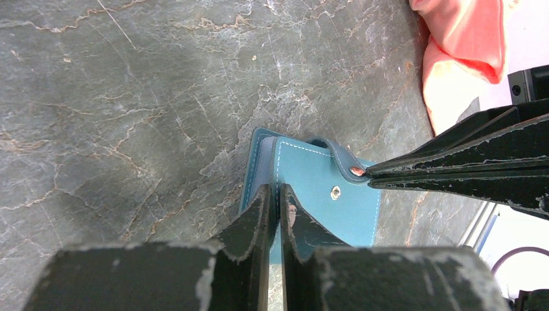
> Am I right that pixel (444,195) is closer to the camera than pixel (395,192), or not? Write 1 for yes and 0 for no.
0
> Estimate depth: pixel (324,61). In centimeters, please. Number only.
21.3
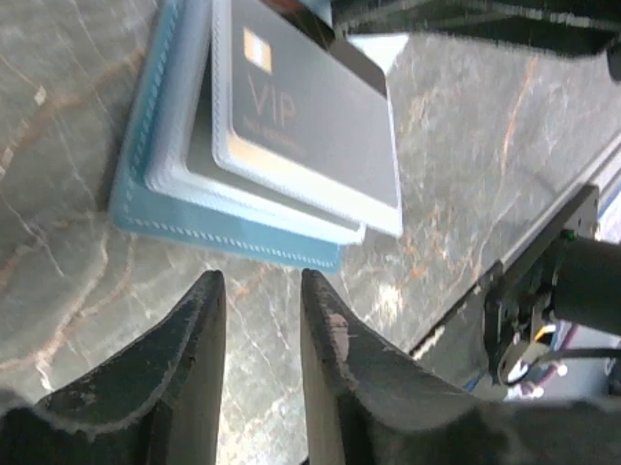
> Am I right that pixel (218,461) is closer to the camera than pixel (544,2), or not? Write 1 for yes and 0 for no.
0
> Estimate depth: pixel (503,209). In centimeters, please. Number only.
36.7
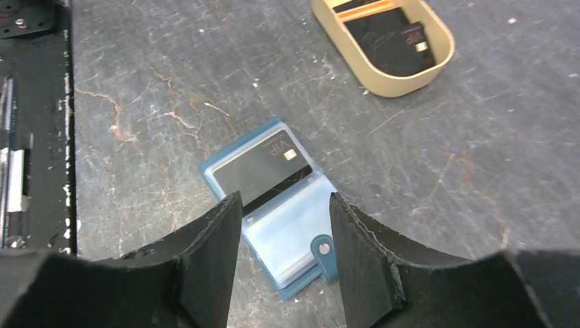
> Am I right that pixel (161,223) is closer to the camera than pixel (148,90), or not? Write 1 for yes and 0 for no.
1
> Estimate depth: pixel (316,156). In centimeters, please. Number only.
31.5
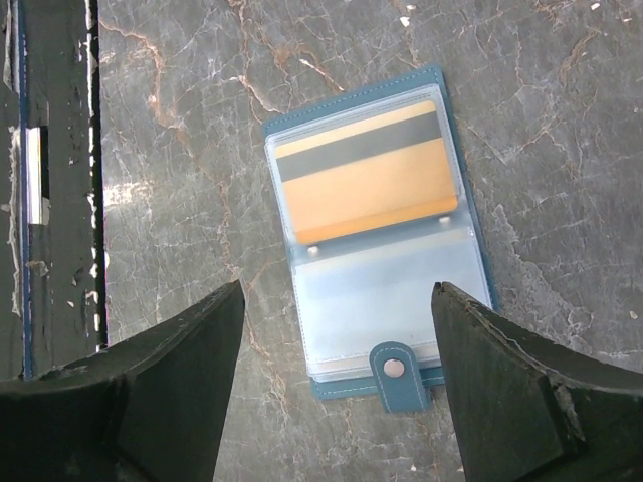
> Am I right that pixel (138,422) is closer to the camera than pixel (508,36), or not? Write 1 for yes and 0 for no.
1
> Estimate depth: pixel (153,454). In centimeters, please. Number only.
7.9
